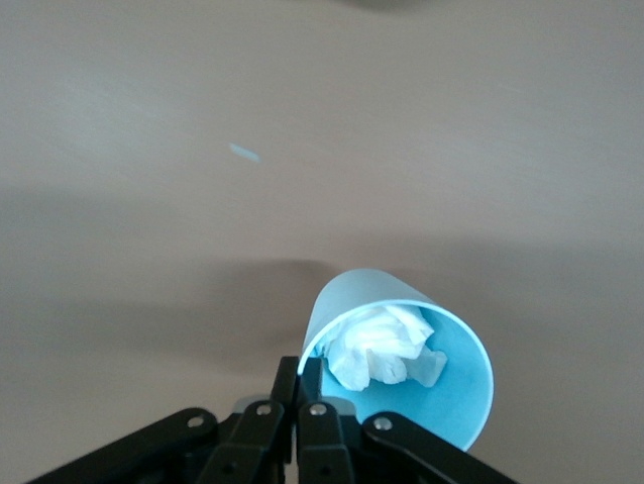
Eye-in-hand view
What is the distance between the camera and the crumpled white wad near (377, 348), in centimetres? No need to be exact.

19 cm

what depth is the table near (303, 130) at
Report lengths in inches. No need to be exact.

10 in

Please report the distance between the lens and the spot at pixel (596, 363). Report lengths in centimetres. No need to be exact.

28 cm

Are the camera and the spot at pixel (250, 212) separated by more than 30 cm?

no

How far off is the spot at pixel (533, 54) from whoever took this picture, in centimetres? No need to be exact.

25 cm

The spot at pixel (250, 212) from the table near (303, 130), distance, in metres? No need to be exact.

0.06 m

